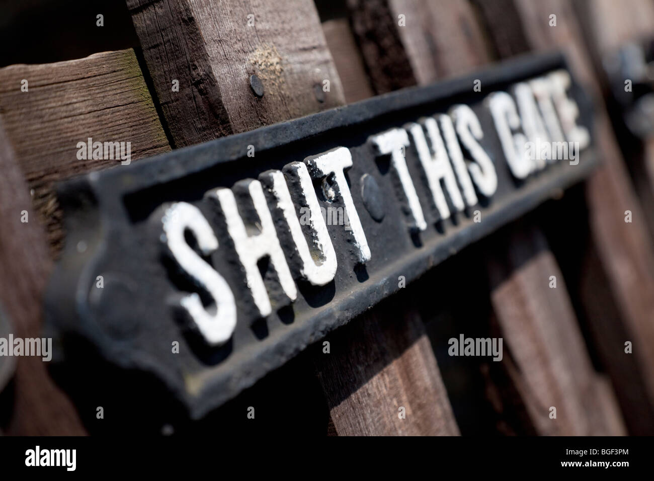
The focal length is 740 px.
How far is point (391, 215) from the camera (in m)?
0.240
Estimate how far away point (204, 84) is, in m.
0.219
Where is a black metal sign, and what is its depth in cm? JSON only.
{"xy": [305, 224], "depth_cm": 21.1}
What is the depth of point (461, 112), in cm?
27.5
